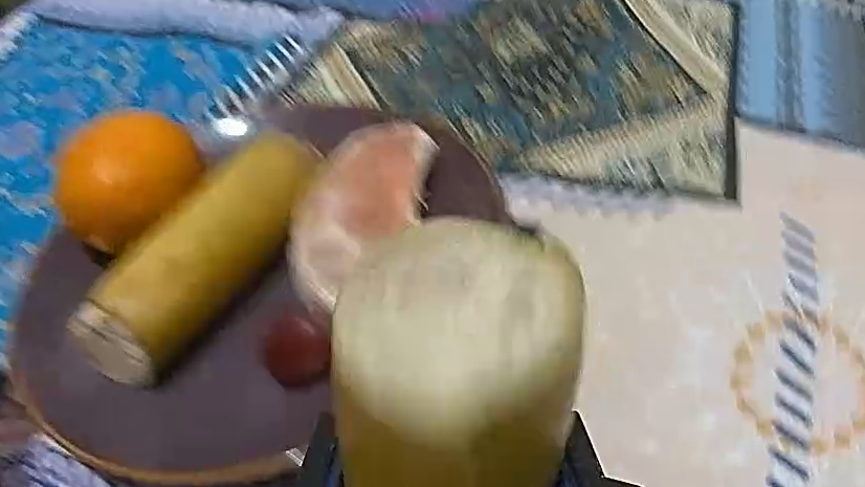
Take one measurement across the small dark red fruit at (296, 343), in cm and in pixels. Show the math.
Real size ≈ 2.3 cm
Edges: (296, 312), (296, 386)
Apparent size = 386 − 312 = 74 px
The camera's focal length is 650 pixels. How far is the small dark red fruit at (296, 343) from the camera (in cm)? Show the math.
Distance from the camera = focal length × real size ÷ apparent size = 650 × 2.3 ÷ 74 = 20.2 cm
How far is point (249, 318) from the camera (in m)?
0.219
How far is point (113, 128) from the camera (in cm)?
23.1
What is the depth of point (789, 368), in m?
0.190
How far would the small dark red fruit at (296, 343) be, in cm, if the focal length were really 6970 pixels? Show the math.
Distance from the camera = focal length × real size ÷ apparent size = 6970 × 2.3 ÷ 74 = 216.6 cm
